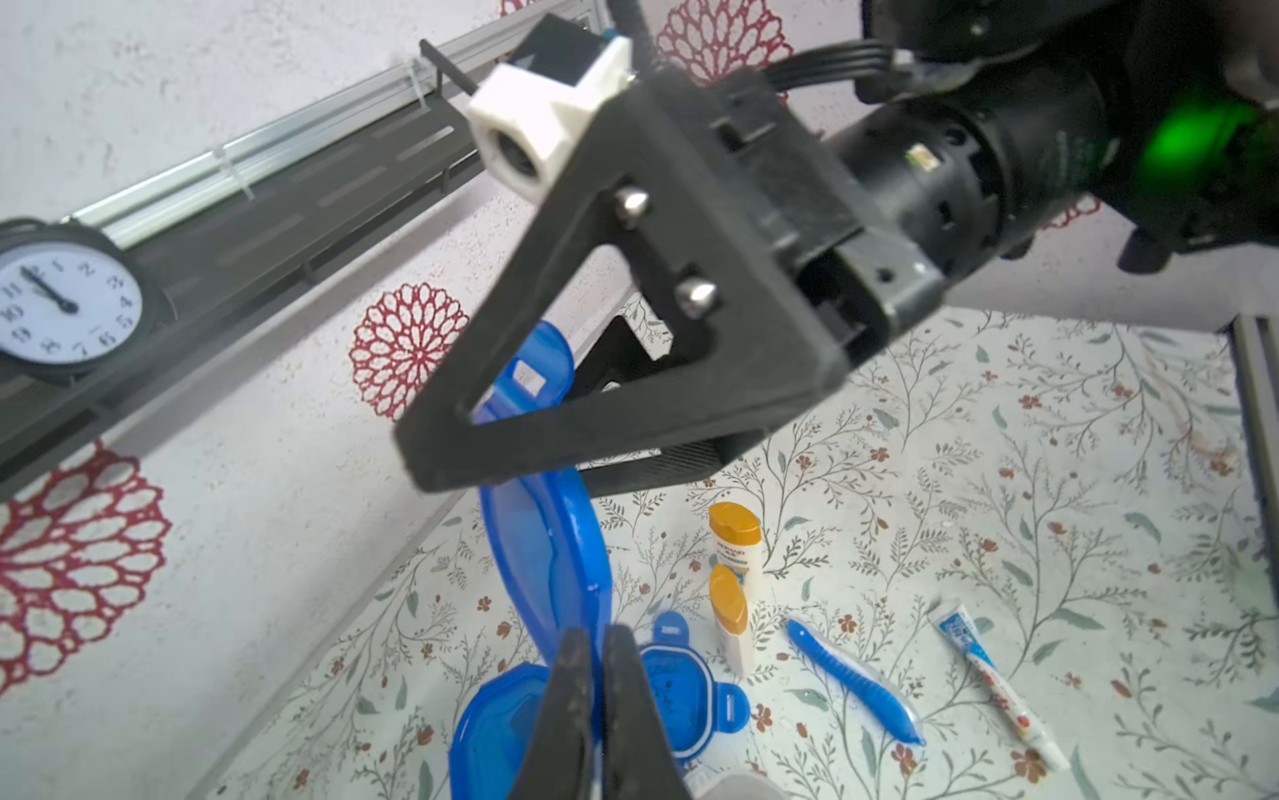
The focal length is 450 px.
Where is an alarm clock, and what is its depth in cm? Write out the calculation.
Location: (82, 301)
Opposite edges: (82, 226), (82, 375)
Size in pixels = 375 − 226 = 149 px
Real size ≈ 9.3 cm
Depth = focal length × real size / size in pixels = 450 × 9.3 / 149 = 28.1 cm
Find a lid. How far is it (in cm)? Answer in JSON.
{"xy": [499, 718], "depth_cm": 28.5}
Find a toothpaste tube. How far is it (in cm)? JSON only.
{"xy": [952, 621], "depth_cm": 35.6}
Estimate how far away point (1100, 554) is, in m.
0.370
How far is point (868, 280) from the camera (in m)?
0.076
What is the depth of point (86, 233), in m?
0.284
